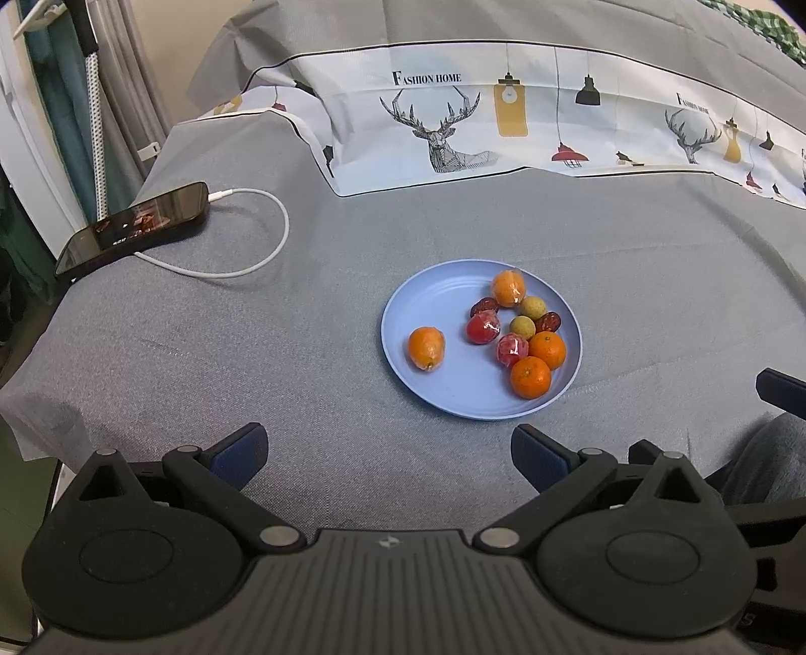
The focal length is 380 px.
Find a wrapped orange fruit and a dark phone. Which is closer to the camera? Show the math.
Wrapped orange fruit: at (508, 287), depth ≈ 36.9 cm
Dark phone: at (134, 227), depth ≈ 25.5 cm
Depths: 25.5 < 36.9
Closer: dark phone
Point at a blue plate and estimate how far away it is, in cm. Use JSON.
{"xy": [418, 298], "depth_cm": 39.2}
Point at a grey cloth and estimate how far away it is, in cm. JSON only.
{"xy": [252, 353], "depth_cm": 26.0}
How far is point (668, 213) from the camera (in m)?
0.481
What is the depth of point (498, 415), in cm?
29.5
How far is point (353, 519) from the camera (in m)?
0.255
